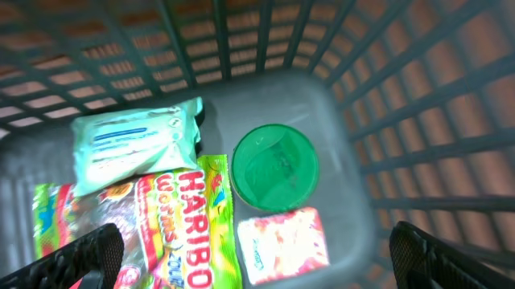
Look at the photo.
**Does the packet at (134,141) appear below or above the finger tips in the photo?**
above

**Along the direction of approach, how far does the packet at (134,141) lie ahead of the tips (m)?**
0.140

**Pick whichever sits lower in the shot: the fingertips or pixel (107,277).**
pixel (107,277)

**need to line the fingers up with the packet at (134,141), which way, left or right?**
left

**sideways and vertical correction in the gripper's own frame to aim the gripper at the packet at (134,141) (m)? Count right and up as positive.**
-0.110, -0.028

